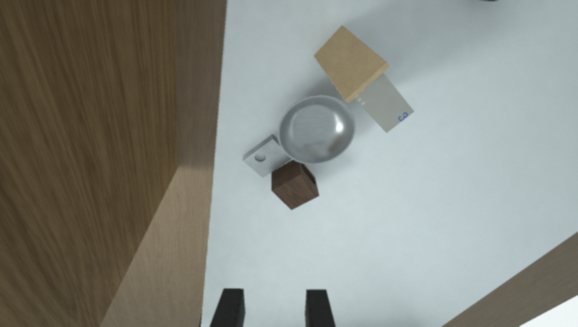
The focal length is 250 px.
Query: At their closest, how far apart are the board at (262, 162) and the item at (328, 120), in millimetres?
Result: 12 mm
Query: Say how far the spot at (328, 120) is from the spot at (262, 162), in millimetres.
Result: 140 mm
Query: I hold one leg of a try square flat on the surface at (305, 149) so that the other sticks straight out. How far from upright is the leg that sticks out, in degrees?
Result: 44°
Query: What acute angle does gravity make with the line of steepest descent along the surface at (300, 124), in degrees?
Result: 90°
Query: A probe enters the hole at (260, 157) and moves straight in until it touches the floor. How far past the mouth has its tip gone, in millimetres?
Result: 6 mm
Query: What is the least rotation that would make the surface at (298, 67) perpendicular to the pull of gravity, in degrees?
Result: 0°
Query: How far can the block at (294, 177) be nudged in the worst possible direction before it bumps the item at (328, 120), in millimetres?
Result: 11 mm
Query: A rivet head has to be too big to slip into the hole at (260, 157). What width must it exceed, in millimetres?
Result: 20 mm
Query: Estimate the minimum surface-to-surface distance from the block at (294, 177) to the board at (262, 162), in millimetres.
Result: 10 mm
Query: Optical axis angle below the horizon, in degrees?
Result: 53°
